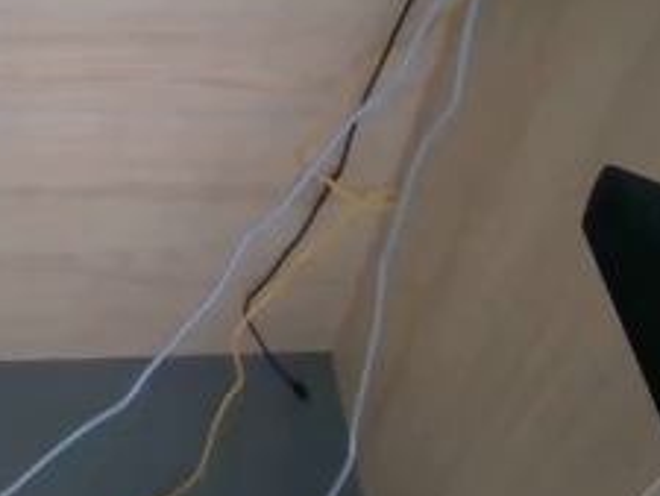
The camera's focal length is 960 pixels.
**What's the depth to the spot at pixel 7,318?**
50.0in

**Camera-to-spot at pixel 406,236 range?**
45.7in

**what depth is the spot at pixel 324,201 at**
47.5in

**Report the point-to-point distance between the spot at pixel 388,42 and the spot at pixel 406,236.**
9.3in

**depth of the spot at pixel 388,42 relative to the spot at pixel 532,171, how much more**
5.9in

